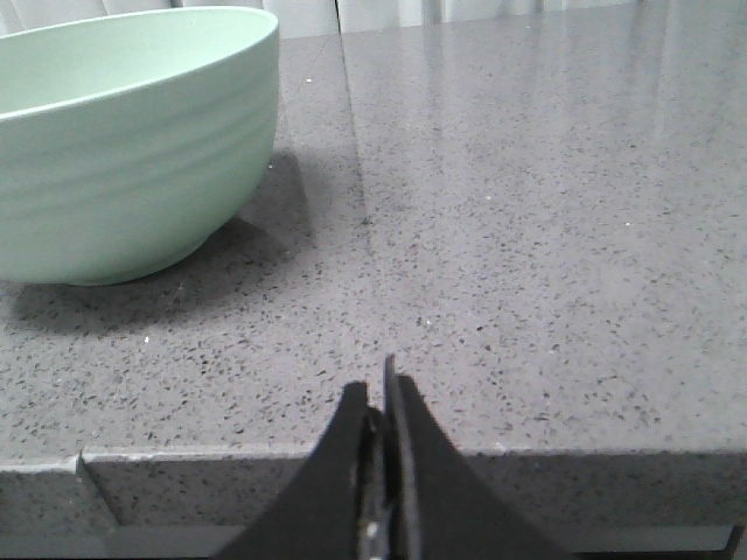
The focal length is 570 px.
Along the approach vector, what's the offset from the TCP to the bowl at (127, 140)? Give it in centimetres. 10.2 centimetres
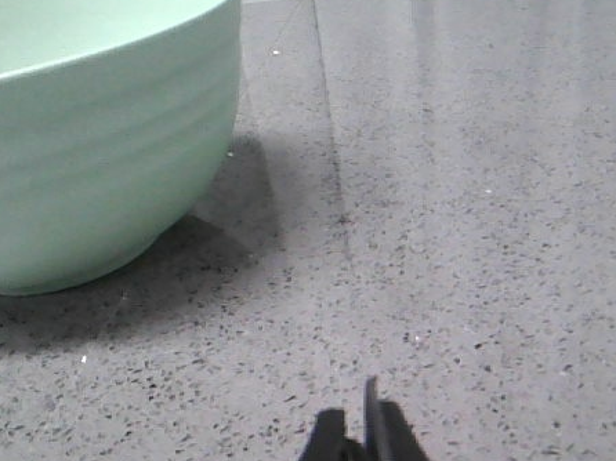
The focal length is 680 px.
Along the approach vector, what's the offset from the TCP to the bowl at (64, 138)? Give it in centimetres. 10.4 centimetres
